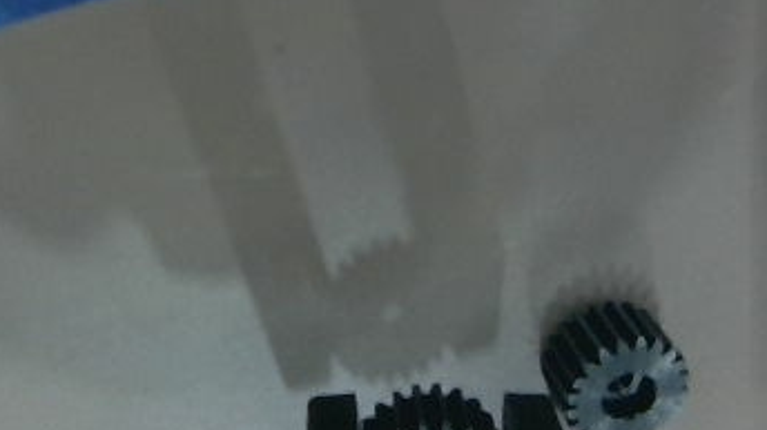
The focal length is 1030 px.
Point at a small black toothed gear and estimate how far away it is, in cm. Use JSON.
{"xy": [618, 379], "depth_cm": 17.0}
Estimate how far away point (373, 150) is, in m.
0.15
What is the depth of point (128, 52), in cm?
14.1
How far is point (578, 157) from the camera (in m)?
0.16
